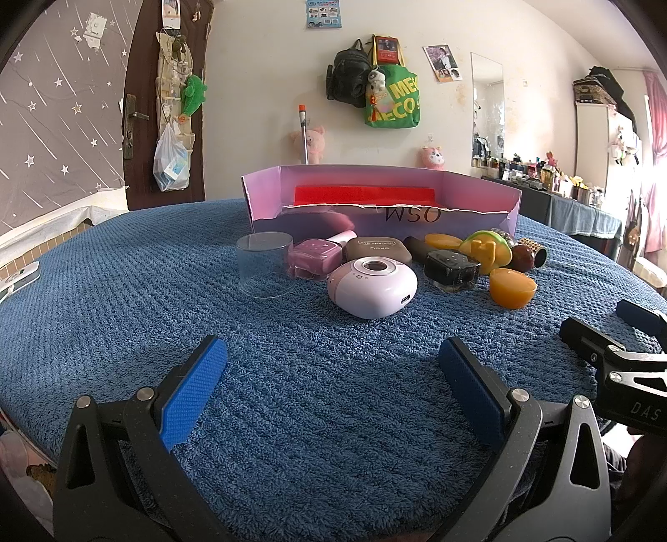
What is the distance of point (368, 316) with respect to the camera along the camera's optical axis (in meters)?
0.132

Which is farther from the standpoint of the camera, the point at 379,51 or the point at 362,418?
the point at 379,51

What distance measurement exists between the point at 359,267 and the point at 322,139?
135.7 cm

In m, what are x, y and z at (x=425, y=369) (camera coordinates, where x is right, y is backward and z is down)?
(0.042, -0.102, 0.045)

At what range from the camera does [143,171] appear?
0.766 meters

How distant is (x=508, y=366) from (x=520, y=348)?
2.0 cm

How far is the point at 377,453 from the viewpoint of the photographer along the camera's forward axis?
0.220 ft

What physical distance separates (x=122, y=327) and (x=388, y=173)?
0.435m

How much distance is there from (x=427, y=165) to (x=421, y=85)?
53.4 centimetres

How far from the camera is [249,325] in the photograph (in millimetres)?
131

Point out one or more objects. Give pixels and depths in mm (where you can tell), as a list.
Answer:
- pink case (315, 257): 178 mm
- brown eye-shadow compact (377, 249): 187 mm
- blue-towelled table (125, 317): 125 mm
- shallow pink box (382, 204)
- clear plastic cylinder (264, 265)

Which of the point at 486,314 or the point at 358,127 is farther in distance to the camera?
the point at 358,127

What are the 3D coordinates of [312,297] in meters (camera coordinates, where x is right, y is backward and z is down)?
(-0.012, -0.159, 0.019)

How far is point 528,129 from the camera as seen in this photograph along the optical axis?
133.8cm

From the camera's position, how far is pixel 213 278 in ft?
0.591

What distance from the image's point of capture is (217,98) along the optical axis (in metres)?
1.195

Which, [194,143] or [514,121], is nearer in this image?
[194,143]

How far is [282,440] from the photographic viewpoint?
0.235 ft
